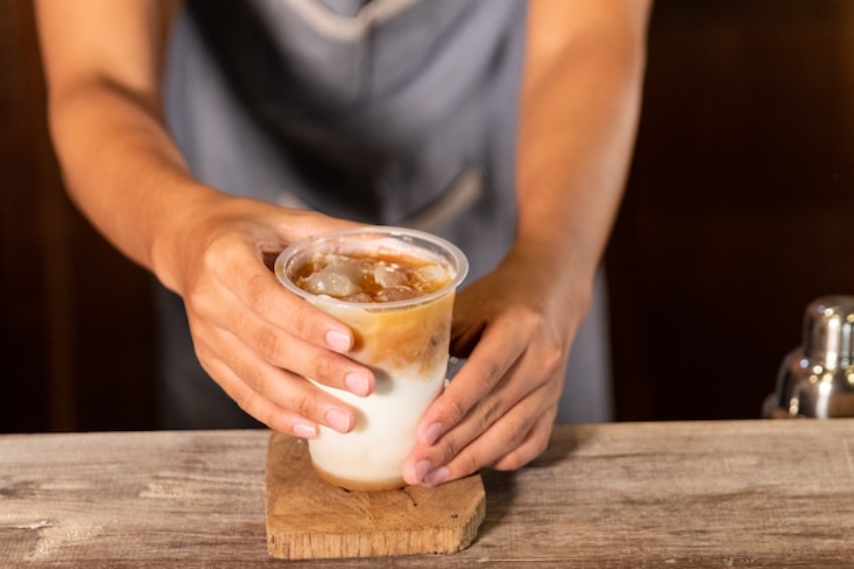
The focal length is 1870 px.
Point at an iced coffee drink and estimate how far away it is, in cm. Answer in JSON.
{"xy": [385, 334], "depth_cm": 87.7}
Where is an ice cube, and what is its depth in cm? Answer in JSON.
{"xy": [330, 284], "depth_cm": 88.1}
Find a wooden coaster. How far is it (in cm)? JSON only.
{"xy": [362, 515], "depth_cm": 90.9}
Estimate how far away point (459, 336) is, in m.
0.962
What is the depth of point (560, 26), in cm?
126.8
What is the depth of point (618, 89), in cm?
123.1
